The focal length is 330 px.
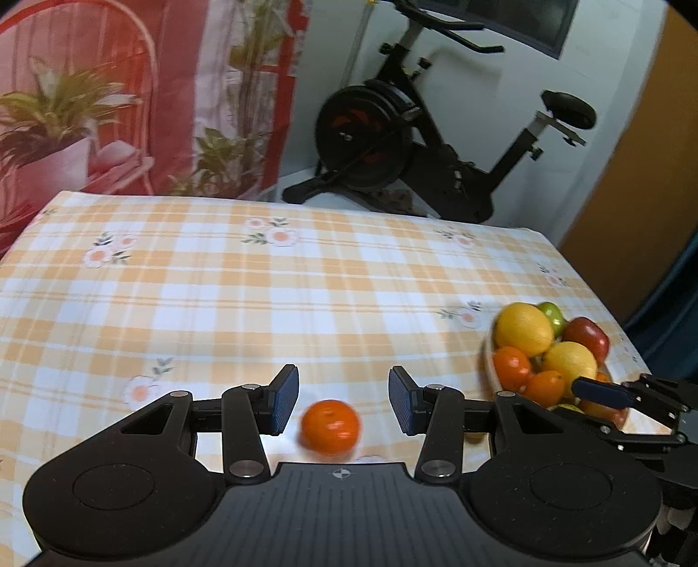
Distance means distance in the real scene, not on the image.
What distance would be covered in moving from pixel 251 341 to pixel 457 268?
0.917 feet

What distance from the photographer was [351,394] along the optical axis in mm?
248

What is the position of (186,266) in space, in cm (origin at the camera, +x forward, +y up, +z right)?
(30.1, 2.8, -15.7)

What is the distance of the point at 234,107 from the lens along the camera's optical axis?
2.166 feet

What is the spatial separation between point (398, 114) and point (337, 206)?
19.60 inches

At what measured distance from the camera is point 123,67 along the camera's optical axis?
1.122ft

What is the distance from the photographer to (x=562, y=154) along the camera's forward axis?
1032 mm

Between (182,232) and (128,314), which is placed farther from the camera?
(182,232)

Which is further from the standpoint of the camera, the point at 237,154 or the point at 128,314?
the point at 237,154

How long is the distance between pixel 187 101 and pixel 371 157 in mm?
894

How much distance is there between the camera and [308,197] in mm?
1425

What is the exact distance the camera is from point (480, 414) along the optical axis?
9.2 cm

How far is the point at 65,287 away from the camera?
239 mm

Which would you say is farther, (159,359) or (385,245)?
(385,245)

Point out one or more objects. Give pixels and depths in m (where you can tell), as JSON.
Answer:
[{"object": "table", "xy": [261, 284], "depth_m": 0.309}, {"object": "small orange", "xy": [331, 427], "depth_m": 0.193}, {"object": "exercise bike", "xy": [436, 144]}]

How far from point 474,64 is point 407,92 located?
38.1 cm

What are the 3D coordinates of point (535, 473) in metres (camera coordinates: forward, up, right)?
(0.050, -0.036, 0.039)

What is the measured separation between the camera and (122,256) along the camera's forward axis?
28.8cm
